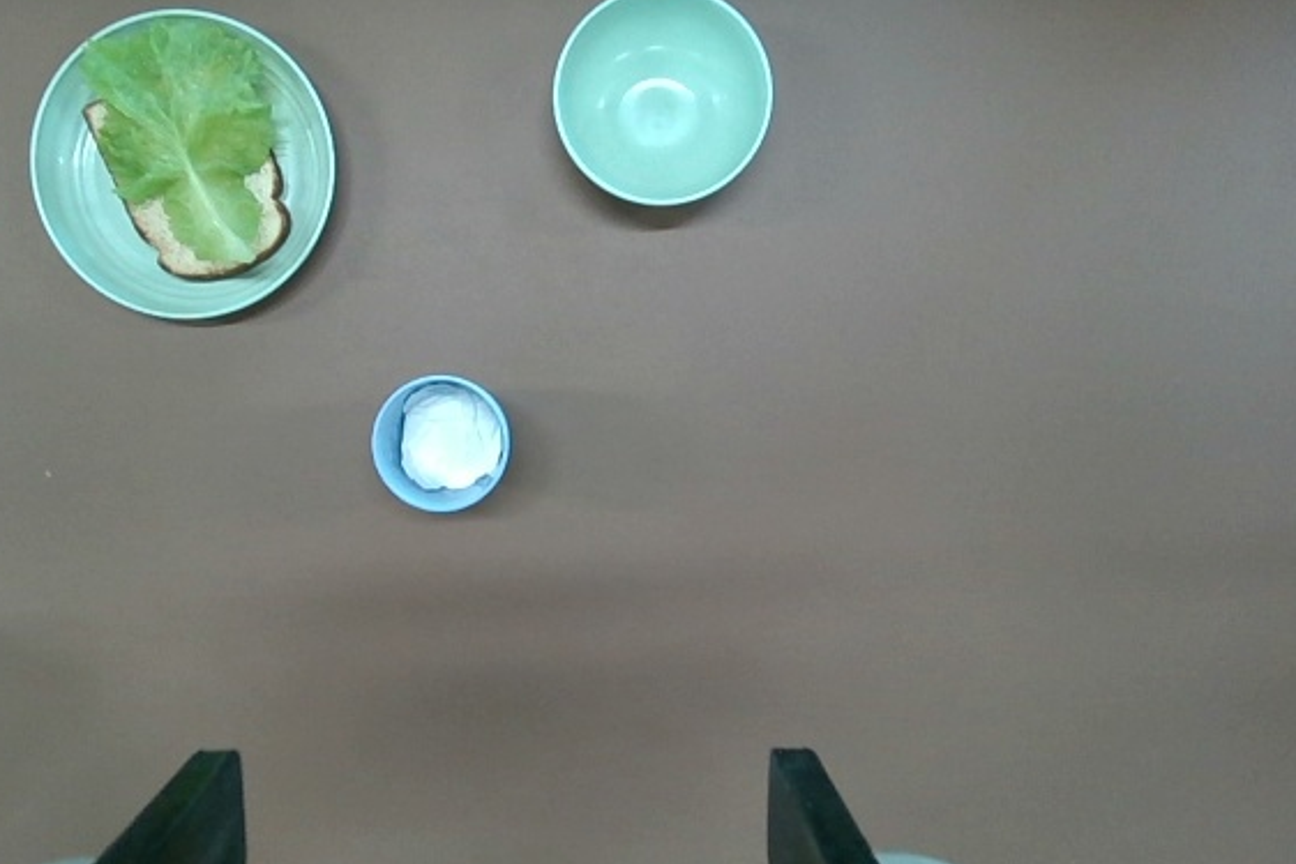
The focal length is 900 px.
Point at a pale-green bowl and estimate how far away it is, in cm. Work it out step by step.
Pixel: (662, 81)
Edge pixels: (554, 94), (771, 94)
Size in pixels = 771 - 554 = 217 px
Actual size ~ 13.5 cm
Distance from the camera = focal length * actual size / size in pixels = 900 * 13.5 / 217 = 56.0 cm
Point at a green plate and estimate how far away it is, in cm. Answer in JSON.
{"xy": [84, 215], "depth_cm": 59.2}
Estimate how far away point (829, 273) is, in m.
0.607
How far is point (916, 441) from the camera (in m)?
0.615
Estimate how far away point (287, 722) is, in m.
0.632
